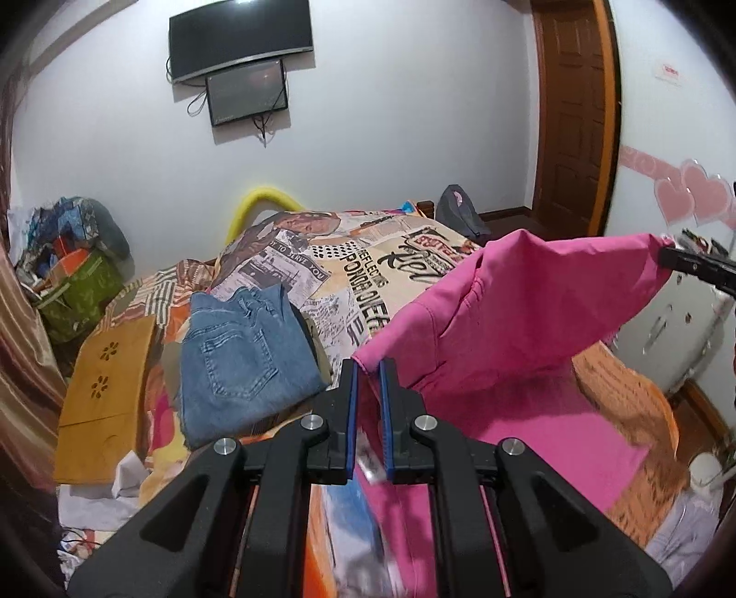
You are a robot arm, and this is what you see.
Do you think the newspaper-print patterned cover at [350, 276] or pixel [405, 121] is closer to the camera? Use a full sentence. Of the newspaper-print patterned cover at [350, 276] and pixel [405, 121], the lower depth value goes to the newspaper-print patterned cover at [350, 276].
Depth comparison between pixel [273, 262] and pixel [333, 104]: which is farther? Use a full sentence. Looking at pixel [273, 262] and pixel [333, 104], the one further back is pixel [333, 104].
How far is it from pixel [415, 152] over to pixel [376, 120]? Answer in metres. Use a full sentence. The actual distance between pixel [415, 152] and pixel [376, 120] is close to 0.33 m.
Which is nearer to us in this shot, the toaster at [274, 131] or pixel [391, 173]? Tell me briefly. I can't see the toaster here.
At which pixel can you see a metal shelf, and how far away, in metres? I can't tell, because I don't see any metal shelf.
